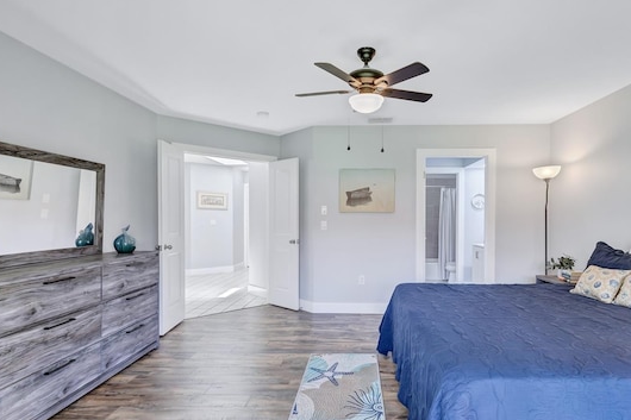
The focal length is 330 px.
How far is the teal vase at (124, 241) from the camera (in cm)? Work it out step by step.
Edge pixels: (126, 225), (126, 254)
Actual size: about 27.3 cm
Size in pixels = 254 - 225 = 29 px
Depth = focal length * actual size / size in pixels = 330 * 27.3 / 29 = 310.7 cm
